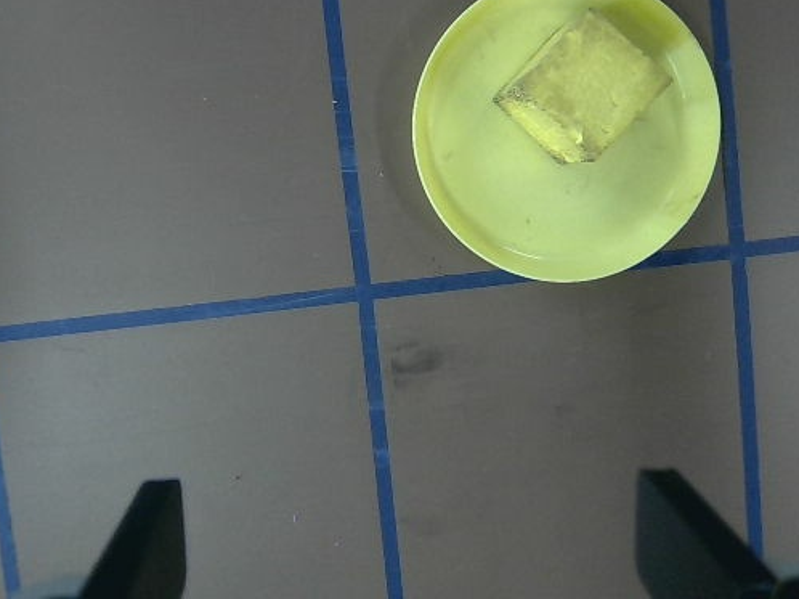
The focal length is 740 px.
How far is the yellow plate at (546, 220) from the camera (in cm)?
45.0
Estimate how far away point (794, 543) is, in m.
0.486
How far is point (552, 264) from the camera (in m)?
0.458
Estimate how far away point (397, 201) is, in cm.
46.1
